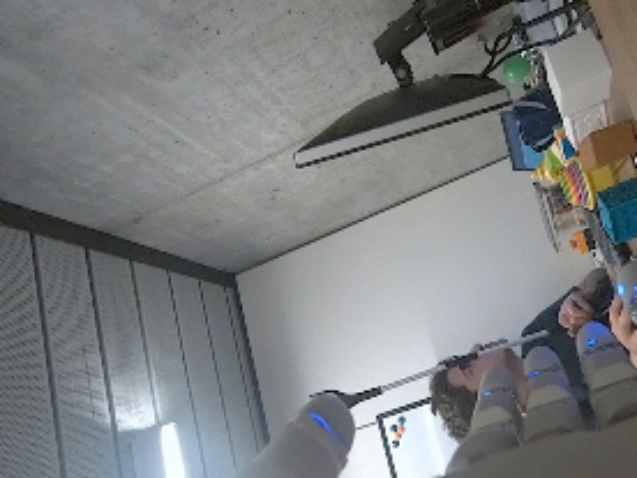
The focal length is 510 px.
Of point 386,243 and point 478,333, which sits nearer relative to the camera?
point 478,333

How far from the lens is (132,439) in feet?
6.432

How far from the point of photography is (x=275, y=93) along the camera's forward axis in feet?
5.347

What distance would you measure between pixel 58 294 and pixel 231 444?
0.949 m

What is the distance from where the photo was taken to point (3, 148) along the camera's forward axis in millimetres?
1648

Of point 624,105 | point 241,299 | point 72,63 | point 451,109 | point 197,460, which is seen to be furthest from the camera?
point 241,299

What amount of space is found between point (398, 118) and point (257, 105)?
34.29 inches

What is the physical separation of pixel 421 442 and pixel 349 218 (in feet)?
3.541

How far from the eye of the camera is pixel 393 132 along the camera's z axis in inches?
34.15

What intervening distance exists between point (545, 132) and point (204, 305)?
6.237ft

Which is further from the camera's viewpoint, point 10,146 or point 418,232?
point 418,232

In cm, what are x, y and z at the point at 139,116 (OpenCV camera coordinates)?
(-48.3, -30.7, 161.7)

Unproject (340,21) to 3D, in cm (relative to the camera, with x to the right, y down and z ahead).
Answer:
(7.4, -51.6, 142.4)

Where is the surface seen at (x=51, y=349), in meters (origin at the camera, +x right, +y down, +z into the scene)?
(-0.847, 0.346, 1.834)

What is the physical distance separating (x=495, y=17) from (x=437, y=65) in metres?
0.461

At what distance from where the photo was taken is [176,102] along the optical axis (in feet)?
5.215

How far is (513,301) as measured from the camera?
225.2 centimetres

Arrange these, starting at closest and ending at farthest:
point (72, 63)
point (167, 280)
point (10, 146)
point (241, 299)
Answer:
point (72, 63) → point (10, 146) → point (167, 280) → point (241, 299)

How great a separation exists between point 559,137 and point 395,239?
5.445 feet

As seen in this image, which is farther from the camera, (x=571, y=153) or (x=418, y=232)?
(x=418, y=232)

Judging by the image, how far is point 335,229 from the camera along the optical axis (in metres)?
2.681

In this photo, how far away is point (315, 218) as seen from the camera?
2493mm

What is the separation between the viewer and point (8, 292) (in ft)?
5.836
